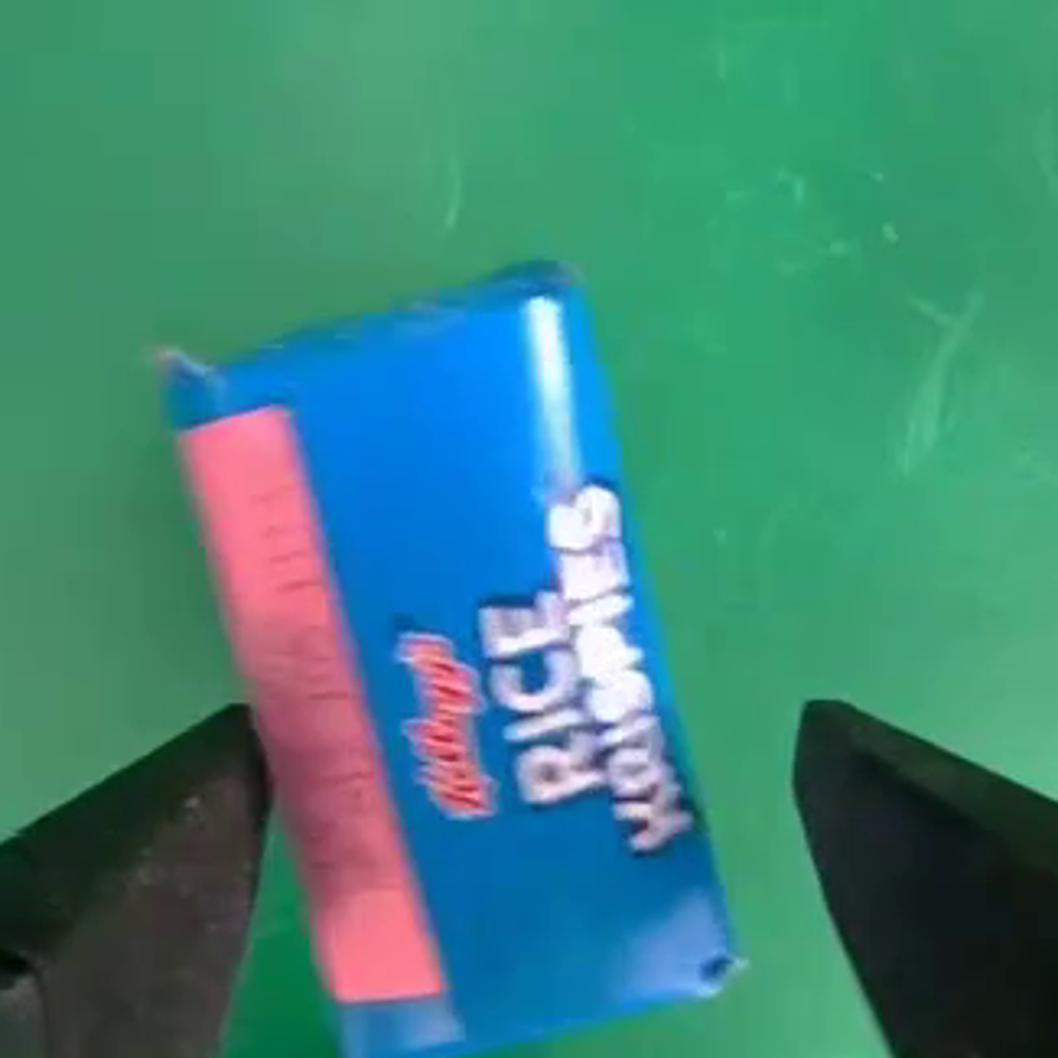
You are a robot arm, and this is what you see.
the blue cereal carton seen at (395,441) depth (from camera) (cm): 9
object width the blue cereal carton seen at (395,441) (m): 0.04
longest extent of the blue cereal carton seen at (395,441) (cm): 7
